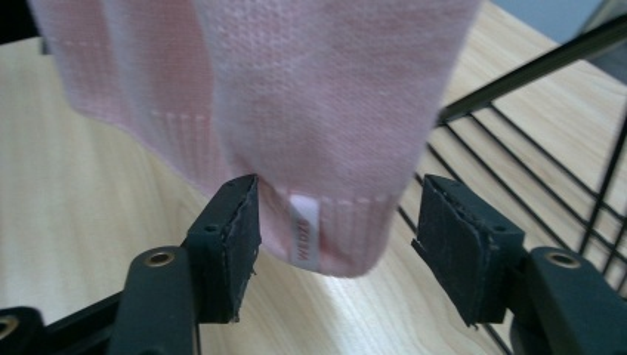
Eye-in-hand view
Question: Would you say the surface at (541, 86) or the surface at (525, 301) is farther from the camera?
Answer: The surface at (541, 86).

Question: Would you say the surface at (225, 330) or the surface at (46, 181) is farther from the camera?
Answer: The surface at (46, 181).

Question: Would you say the surface at (292, 339) or the surface at (465, 110) is farther from the camera?
Answer: The surface at (465, 110).

Question: What's the length of the vector from the surface at (465, 110) to the surface at (46, 181) (inches)?
Answer: About 14.3 inches.

Question: I'd like the distance from the camera to the surface at (79, 123). [inches]
Answer: About 11.5 inches.

Question: How far is the surface at (541, 86) to the surface at (525, 301) (inches)?
Answer: About 14.6 inches.

Question: Please compute the straight-line distance between the surface at (225, 330) and the surface at (292, 339). [inches]
Answer: About 1.7 inches.

